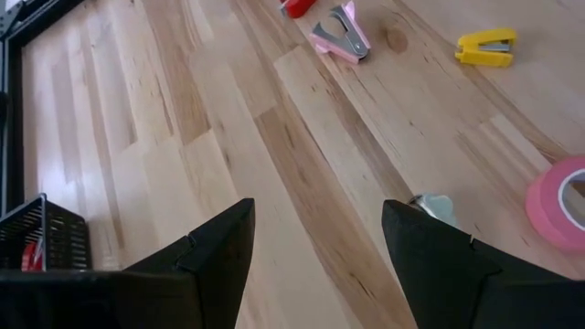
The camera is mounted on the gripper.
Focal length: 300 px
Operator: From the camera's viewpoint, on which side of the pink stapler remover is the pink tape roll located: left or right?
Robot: right
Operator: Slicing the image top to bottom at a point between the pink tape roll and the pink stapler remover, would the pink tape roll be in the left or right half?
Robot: right
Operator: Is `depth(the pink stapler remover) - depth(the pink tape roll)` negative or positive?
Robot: positive
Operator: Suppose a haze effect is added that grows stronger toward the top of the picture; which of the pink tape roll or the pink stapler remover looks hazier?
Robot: the pink stapler remover
